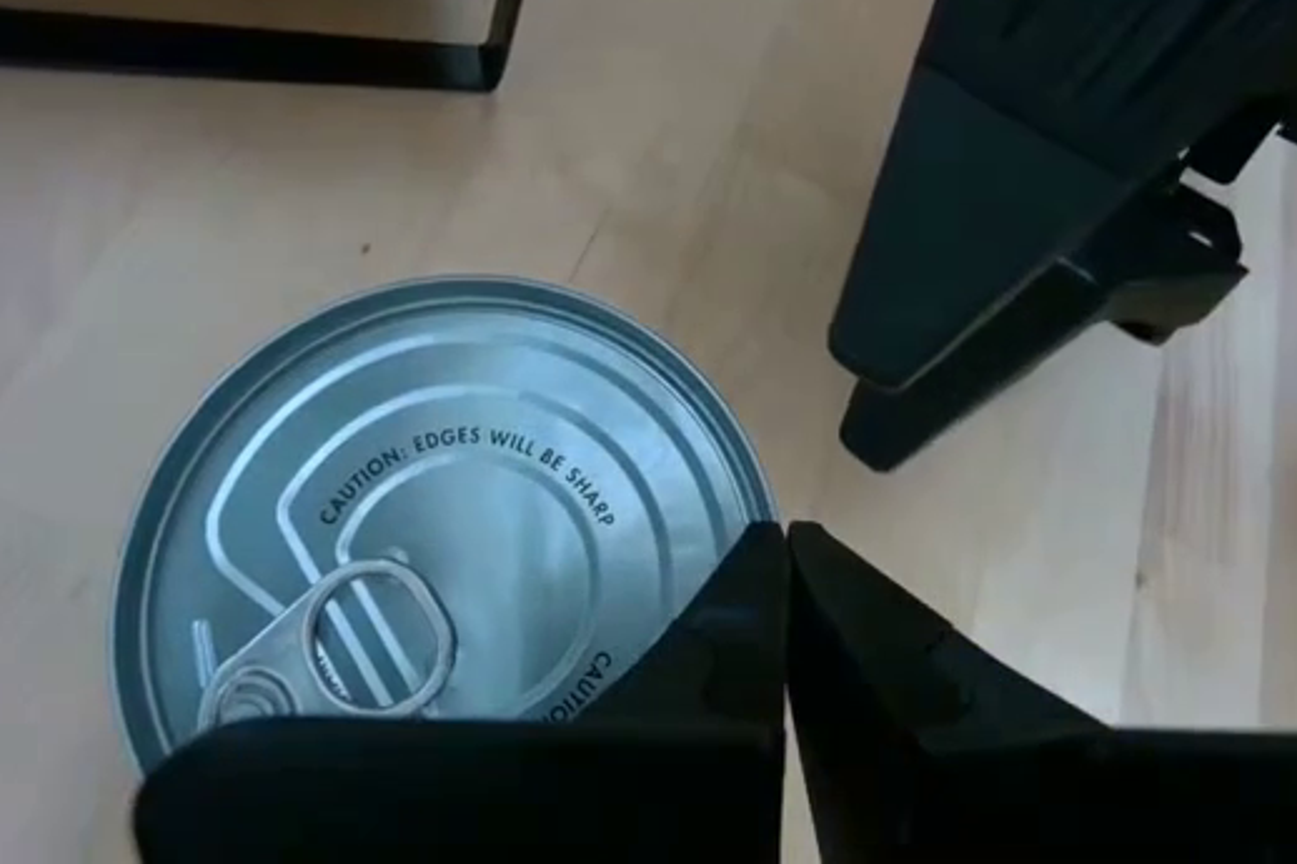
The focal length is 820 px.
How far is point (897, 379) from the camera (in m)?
0.103
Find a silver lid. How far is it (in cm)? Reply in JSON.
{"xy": [469, 447], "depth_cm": 11.2}
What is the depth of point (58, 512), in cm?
12.5
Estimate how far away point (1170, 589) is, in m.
0.210
